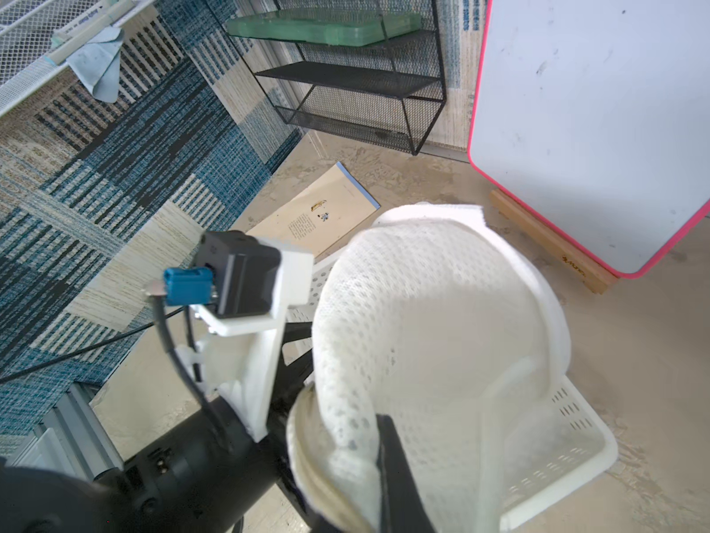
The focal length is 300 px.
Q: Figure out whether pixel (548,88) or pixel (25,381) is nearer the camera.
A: Pixel (548,88)
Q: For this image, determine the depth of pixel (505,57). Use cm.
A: Around 33.8 cm
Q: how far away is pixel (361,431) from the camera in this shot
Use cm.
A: Around 8.4 cm
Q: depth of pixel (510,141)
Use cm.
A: Around 38.8 cm
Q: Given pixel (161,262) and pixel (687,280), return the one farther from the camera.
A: Pixel (161,262)
